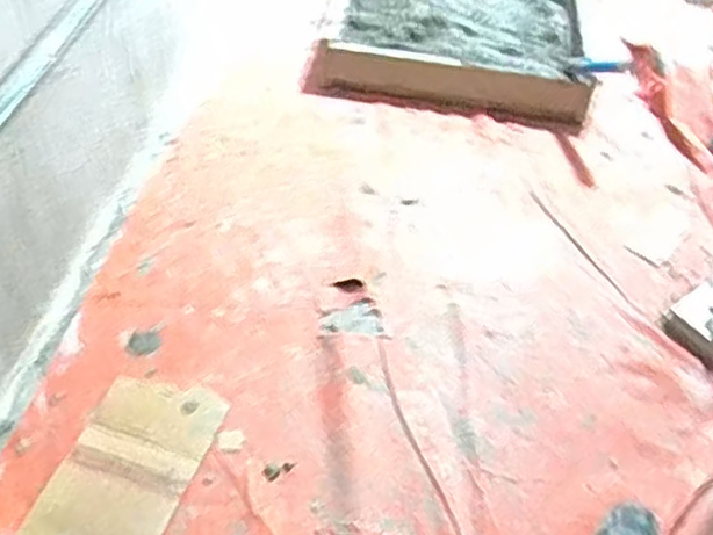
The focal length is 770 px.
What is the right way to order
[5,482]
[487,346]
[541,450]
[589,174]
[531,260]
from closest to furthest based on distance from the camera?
[5,482] → [541,450] → [487,346] → [531,260] → [589,174]

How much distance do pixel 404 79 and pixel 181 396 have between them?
32.68 inches

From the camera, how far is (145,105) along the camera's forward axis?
1.30 meters

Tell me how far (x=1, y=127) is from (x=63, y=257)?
26.2 centimetres

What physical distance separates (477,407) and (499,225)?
371 mm

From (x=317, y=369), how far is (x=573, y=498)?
0.35 meters

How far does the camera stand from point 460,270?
1.17 meters

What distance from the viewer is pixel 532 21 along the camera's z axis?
171.2cm

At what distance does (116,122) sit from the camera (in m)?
1.17

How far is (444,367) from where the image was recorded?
1.05 m

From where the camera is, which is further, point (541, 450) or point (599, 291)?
point (599, 291)

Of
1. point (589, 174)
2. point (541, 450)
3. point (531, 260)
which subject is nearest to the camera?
point (541, 450)

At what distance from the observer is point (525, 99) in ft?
4.83

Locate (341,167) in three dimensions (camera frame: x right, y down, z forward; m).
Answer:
(-0.025, -0.174, 1.335)

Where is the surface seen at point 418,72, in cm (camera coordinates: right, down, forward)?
(12.2, -38.4, 150.0)

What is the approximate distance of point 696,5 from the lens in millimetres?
1840

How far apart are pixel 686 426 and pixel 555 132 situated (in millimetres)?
625

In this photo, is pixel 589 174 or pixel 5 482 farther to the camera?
pixel 589 174

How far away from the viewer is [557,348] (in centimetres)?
110.4

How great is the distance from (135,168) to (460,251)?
55.7 centimetres

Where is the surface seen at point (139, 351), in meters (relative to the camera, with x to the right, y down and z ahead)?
(-0.290, 0.111, 1.032)

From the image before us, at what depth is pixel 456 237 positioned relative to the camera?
1233mm

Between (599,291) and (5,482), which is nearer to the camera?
(5,482)
